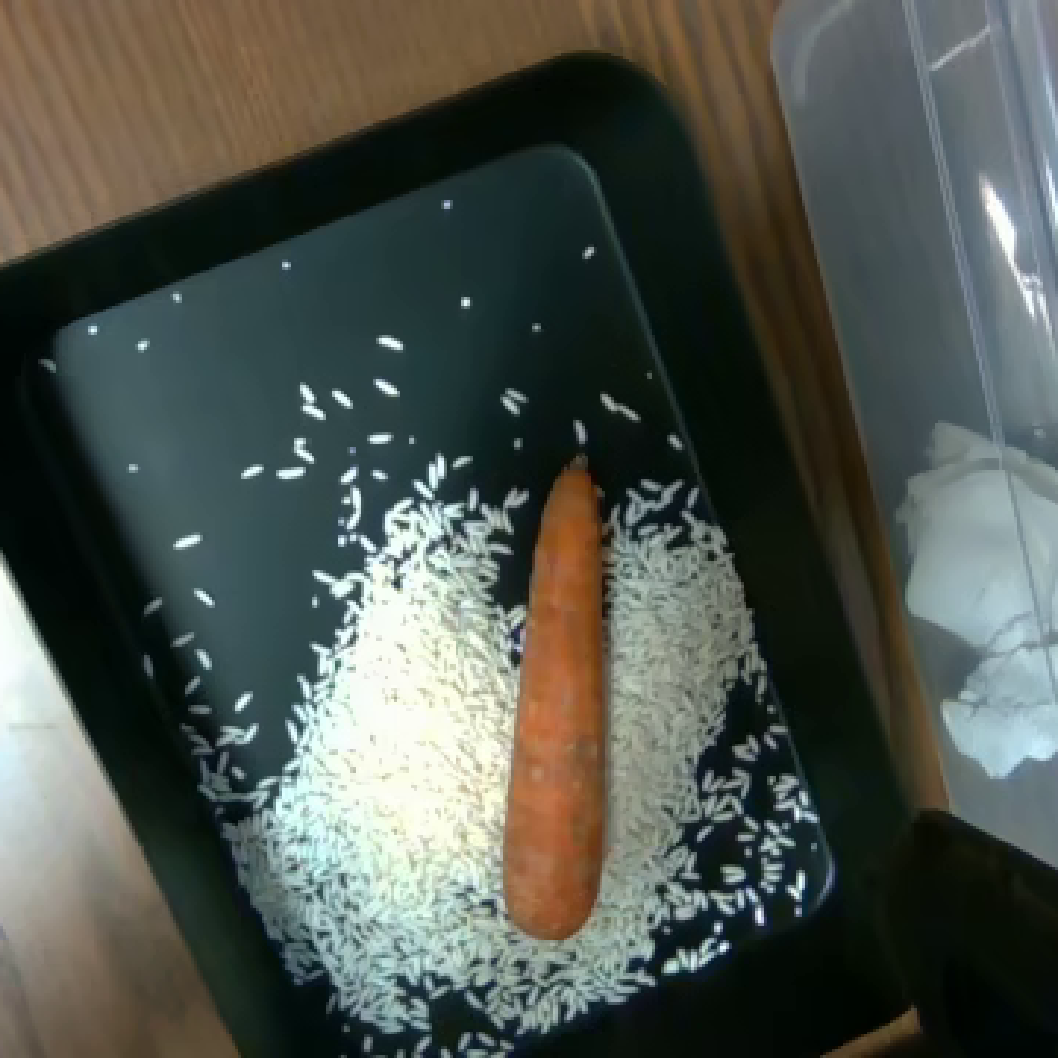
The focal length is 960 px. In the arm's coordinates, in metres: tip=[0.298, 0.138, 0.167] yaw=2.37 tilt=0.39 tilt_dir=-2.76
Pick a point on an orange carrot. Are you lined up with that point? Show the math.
Orange carrot: at (559, 706)
Going straight down, the gripper lands at: (320, 588)
Error right in the picture ≈ 0.062 m
Error up in the picture ≈ -0.029 m
Picture right, in the arm's axes = (cos(yaw), sin(yaw)) = (cos(2.37), sin(2.37)) = (-0.717, 0.697)
Picture up, in the arm's axes = (-sin(yaw), cos(yaw)) = (-0.697, -0.717)
Move = error right · picture right + error up · picture up = 0.062 · (-0.717, 0.697) + (-0.029) · (-0.697, -0.717) = (-0.024, 0.064) m
Target = tip + move = (0.298, 0.138) + (-0.024, 0.064) = (0.274, 0.202) m
Distance to move = √((-0.024)² + 0.064²) = 0.068 m
Lined up (within 0.02 m)? 0.068 ≥ 0.02, so no
